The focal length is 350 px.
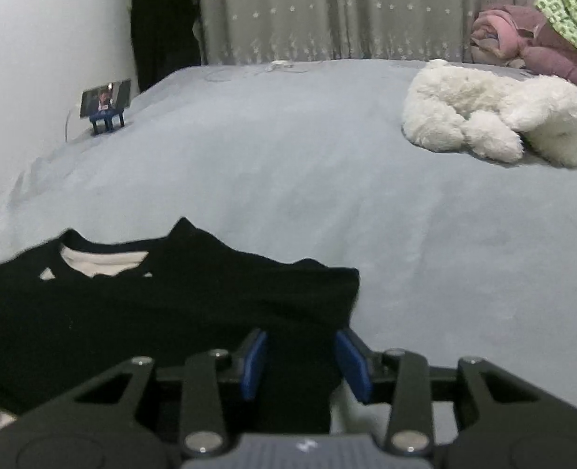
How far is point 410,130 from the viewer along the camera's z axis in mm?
443

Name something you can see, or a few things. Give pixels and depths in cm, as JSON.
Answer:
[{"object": "white plush toy", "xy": [496, 114], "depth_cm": 39.5}]

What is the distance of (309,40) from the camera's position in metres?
2.007

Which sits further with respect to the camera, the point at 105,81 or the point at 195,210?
the point at 105,81

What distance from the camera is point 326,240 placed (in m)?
0.276

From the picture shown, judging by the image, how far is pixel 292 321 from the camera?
0.192 metres

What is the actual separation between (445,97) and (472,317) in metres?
0.366

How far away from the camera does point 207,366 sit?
86mm

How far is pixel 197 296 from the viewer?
22.0cm

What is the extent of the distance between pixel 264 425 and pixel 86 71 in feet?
6.699

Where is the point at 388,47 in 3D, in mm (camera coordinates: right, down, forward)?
(629, -1225, 1975)

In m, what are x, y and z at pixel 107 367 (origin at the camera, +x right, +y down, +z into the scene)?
(-0.106, 0.075, 0.173)

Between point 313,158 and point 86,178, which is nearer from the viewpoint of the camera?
point 313,158

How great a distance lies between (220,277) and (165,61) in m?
2.033

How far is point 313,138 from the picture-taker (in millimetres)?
476

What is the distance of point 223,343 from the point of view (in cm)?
18.3

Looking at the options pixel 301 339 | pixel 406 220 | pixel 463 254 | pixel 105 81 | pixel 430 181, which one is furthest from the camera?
pixel 105 81

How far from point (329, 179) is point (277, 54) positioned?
204.5 cm
